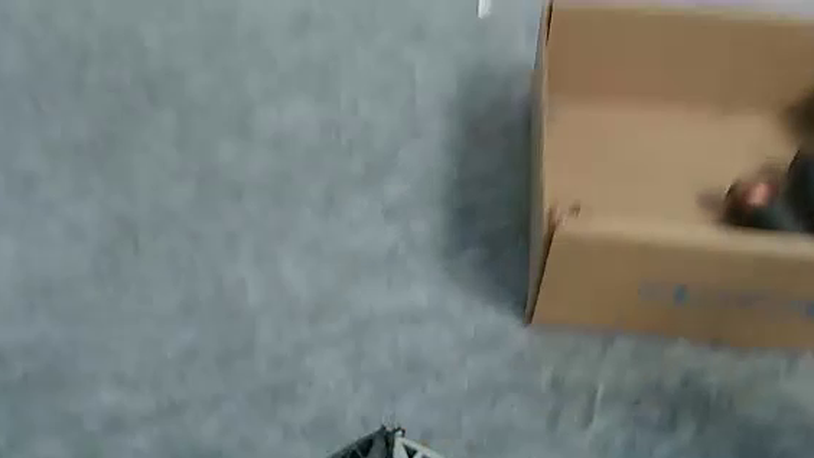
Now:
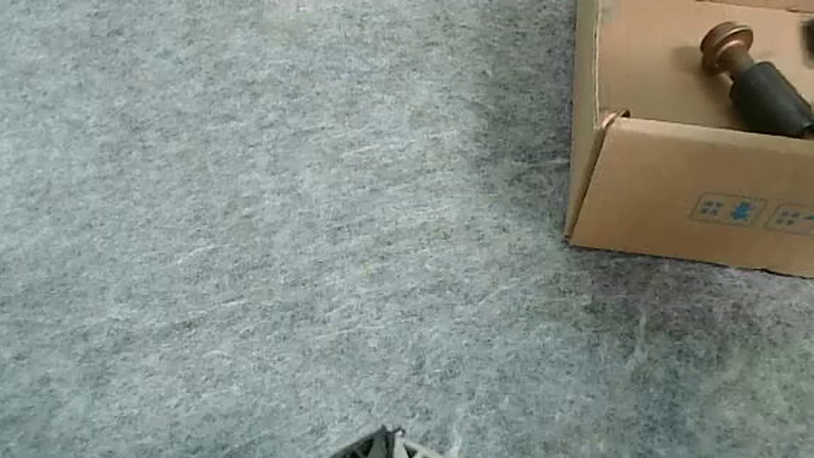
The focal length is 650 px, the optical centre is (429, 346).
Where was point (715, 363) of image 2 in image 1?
[668, 429]
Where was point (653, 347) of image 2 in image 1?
[610, 416]
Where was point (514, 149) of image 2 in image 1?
[479, 239]
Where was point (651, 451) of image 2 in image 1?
out of view
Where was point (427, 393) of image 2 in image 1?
out of view
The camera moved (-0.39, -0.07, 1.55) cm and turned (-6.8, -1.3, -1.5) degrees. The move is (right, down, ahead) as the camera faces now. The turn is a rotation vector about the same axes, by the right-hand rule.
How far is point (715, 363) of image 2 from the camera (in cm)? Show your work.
Match in image 1: (668, 429)
Lens distortion: small
With the camera's turn undone = (668, 429) rotated by (6.8, 1.3, 1.5) degrees = (681, 358)
Shift in x = 681 - 715 = -34 px
Pixels from centre = 681 - 429 = 252 px
Depth = (focal length × move right - pixels from centre × move ahead) / shift = (650 × (-0.39) - 252 × 1.55) / (-34) = (-253.5 - 390.6) / (-34) = -644.1 / (-34) = 18.9 cm
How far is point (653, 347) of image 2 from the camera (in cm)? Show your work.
Match in image 1: (610, 416)
Lens distortion: small
With the camera's turn undone = (610, 416) rotated by (6.8, 1.3, 1.5) degrees = (624, 344)
Shift in x = 624 - 653 = -29 px
Pixels from centre = 624 - 429 = 195 px
Depth = (focal length × move right - pixels from centre × move ahead) / shift = (650 × (-0.39) - 195 × 1.55) / (-29) = (-253.5 - 302.25) / (-29) = -555.75 / (-29) = 19.2 cm
